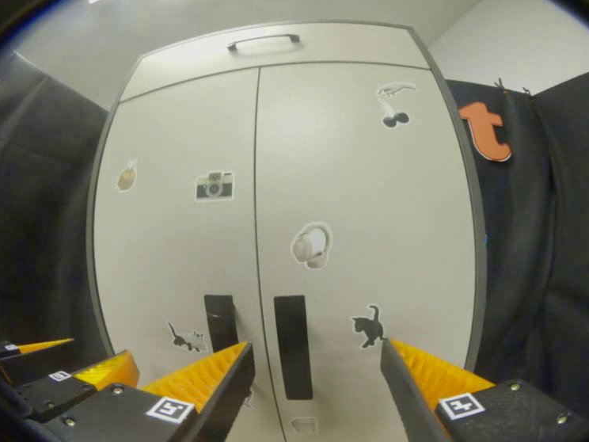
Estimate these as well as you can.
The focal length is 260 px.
Q1. Check: point (404, 159) nearer than 20 inches to camera?
A1. Yes

Q2. In terms of distance from the camera, does point (182, 93) exceed point (313, 342)?
A2. Yes

Q3. Find the distance between point (193, 234) and point (182, 93). No need to be exact. Reply in plain English.
A3. approx 10 inches

Q4. Point (404, 159) is how far from point (313, 342)? No need to be exact. Reply in plain English.
A4. About 10 inches, straight-line.

